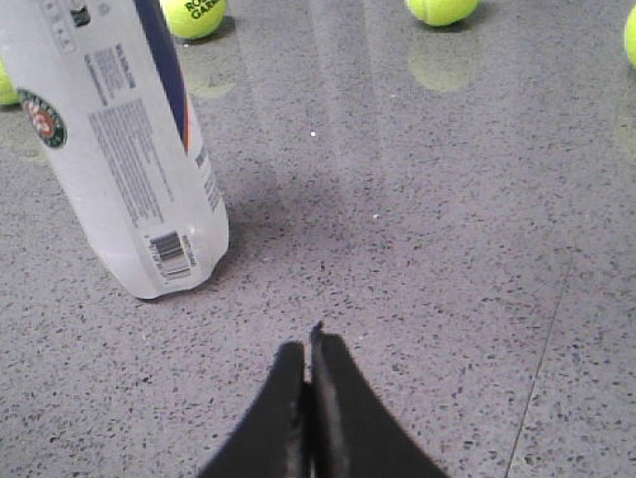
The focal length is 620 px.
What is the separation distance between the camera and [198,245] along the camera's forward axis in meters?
0.32

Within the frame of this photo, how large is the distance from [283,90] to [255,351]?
26.5cm

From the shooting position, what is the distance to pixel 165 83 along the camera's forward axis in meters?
0.27

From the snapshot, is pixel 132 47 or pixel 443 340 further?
pixel 443 340

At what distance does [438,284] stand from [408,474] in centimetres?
25.3

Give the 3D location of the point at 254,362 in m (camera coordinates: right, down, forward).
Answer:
(-0.030, 0.059, 0.299)

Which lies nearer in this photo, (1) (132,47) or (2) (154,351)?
(1) (132,47)

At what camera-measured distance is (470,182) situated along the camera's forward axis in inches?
14.92

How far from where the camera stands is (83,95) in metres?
0.25

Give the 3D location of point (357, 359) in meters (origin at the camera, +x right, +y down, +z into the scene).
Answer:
(0.018, 0.055, 0.293)

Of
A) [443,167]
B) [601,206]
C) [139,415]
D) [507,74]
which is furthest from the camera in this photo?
[507,74]

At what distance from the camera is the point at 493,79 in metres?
0.47

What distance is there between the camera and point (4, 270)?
38.0 cm

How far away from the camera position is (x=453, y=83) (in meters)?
0.47

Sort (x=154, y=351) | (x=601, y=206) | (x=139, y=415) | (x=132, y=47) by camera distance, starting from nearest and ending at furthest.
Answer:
(x=132, y=47), (x=139, y=415), (x=154, y=351), (x=601, y=206)

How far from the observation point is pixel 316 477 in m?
0.10

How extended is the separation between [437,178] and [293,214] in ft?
0.30

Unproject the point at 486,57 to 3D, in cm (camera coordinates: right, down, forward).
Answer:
(13.3, -14.3, 49.5)

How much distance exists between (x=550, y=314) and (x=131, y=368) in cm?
20.2

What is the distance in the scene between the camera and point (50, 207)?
42.5 cm

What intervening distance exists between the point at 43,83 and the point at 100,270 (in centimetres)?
14.4

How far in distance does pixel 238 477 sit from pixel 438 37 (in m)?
0.52

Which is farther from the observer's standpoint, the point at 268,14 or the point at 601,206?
the point at 268,14
